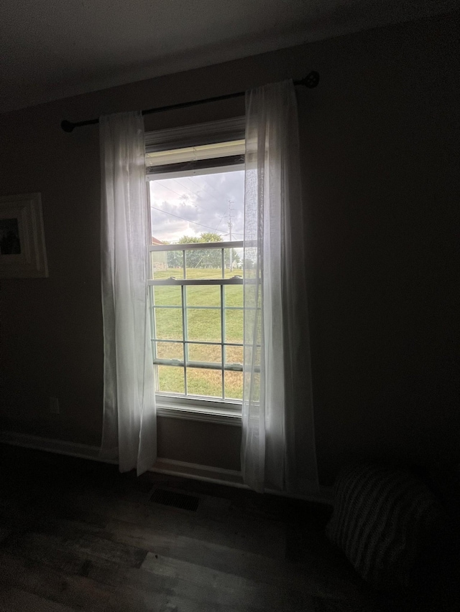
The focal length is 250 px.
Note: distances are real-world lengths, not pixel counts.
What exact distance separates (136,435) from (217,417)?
0.56m

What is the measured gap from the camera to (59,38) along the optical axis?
4.29 feet

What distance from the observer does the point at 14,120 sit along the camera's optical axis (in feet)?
5.92

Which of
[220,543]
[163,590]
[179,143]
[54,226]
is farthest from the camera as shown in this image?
[54,226]

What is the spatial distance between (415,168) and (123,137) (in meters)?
1.62

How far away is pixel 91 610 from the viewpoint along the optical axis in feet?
3.29

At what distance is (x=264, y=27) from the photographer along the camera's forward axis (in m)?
1.26

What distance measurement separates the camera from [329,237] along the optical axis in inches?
53.6

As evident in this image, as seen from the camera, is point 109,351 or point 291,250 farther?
point 109,351

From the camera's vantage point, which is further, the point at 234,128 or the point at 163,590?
the point at 234,128

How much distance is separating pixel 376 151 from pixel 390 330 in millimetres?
925

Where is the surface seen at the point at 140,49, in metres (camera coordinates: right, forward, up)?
(-0.50, 1.38, 1.43)

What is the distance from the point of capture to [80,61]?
1460mm

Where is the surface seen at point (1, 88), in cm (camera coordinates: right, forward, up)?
(-154, 168, 147)

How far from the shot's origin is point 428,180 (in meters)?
1.23

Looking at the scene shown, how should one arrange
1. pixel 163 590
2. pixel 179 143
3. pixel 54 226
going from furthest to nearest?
pixel 54 226 → pixel 179 143 → pixel 163 590

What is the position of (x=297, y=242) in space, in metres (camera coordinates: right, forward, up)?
(0.36, 1.33, 0.34)

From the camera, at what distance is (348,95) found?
4.16 ft

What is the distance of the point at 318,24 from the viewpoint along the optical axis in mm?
1243

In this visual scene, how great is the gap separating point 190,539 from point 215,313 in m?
1.23

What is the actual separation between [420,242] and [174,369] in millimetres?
1666

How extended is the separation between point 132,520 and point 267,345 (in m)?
1.25

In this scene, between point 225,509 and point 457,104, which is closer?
point 457,104
